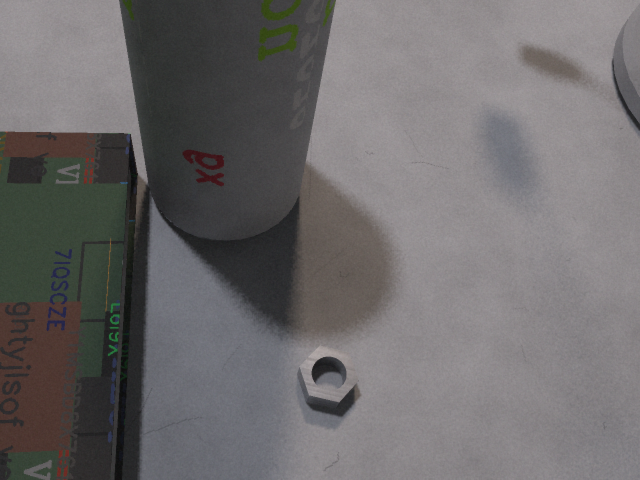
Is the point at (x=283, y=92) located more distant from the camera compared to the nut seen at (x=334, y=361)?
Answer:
no
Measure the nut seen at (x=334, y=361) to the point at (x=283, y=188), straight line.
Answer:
about 5.6 centimetres
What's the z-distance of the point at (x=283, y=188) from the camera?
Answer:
about 22.7 centimetres
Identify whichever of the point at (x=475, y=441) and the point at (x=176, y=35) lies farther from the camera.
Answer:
the point at (x=475, y=441)
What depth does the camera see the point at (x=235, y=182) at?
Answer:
about 21.0 centimetres
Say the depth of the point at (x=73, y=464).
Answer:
about 18.4 centimetres
